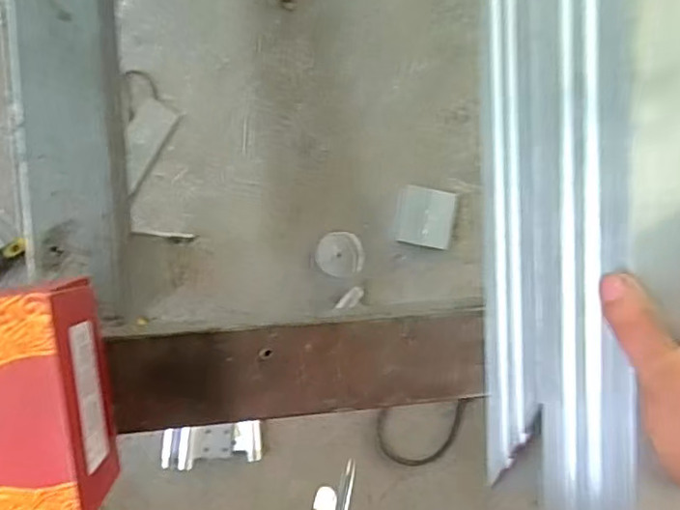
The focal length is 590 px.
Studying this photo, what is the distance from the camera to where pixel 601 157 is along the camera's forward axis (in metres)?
0.333

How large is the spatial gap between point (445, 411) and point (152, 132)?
24.39 inches

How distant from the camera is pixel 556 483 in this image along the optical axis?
0.383 meters

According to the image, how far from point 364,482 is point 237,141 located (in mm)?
563

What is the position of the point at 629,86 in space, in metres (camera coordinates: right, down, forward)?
(0.149, -0.087, 0.306)

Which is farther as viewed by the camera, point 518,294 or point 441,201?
point 441,201

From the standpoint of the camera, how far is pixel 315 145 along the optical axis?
922 millimetres

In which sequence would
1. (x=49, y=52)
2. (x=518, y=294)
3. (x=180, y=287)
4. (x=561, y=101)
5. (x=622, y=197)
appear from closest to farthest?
(x=622, y=197) < (x=561, y=101) < (x=518, y=294) < (x=49, y=52) < (x=180, y=287)

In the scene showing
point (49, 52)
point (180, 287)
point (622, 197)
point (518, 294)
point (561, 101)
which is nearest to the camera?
point (622, 197)

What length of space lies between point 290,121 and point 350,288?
274mm

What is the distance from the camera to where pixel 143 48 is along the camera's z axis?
88.7cm

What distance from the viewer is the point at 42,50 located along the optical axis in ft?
1.752

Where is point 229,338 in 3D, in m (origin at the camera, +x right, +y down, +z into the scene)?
(-0.088, 0.067, 0.474)

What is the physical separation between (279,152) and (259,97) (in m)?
0.089

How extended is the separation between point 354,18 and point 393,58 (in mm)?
84

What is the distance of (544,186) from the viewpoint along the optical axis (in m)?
0.398

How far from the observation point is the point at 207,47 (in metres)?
0.898

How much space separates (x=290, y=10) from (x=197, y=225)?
13.98 inches

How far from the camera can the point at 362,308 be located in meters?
0.921

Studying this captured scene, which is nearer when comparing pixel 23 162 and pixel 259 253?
pixel 23 162

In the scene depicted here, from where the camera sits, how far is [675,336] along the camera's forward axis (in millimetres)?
293

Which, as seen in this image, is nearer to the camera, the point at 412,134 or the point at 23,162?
the point at 23,162

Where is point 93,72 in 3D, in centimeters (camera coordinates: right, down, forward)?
(-22.4, -16.6, 53.9)
